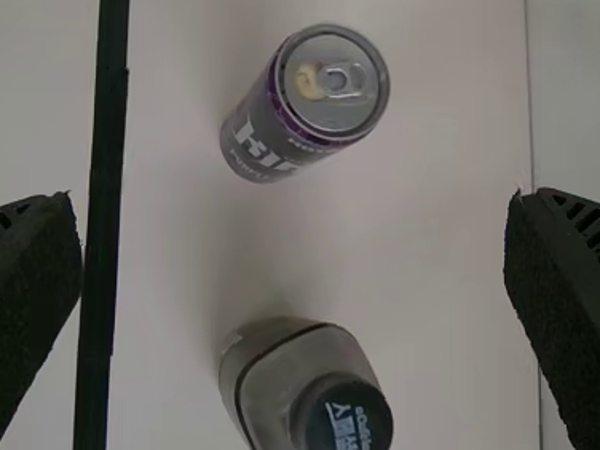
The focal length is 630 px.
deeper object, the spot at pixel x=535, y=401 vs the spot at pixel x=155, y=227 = the spot at pixel x=535, y=401
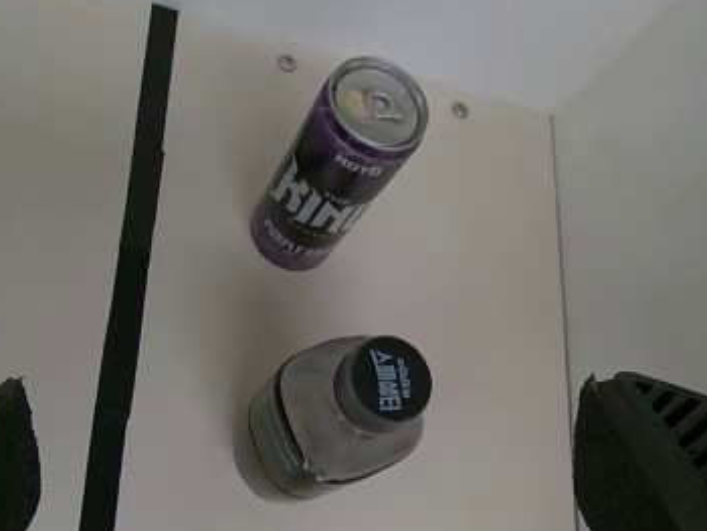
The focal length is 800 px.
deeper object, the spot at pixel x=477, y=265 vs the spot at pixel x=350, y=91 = the spot at pixel x=477, y=265
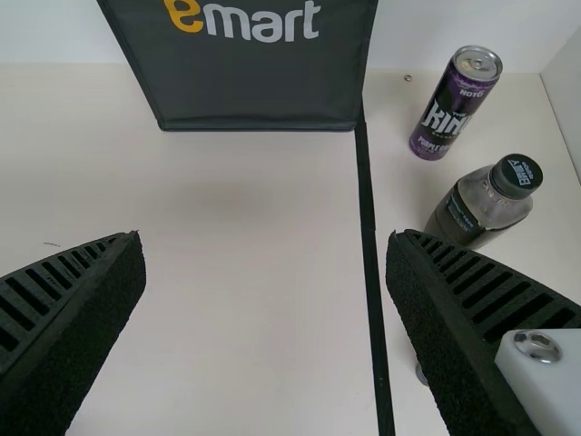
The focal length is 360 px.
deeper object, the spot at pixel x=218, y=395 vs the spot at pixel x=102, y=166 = the spot at pixel x=102, y=166
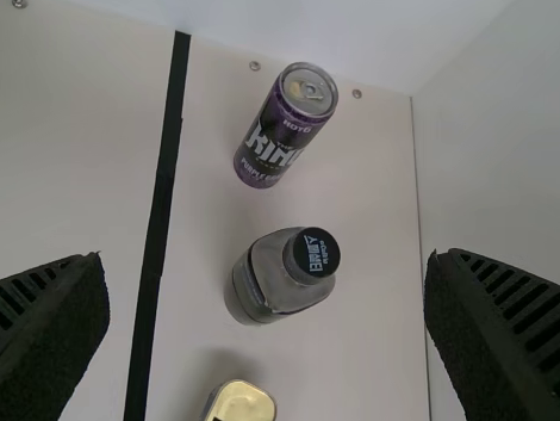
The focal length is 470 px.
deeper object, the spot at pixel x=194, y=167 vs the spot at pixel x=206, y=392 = the spot at pixel x=194, y=167
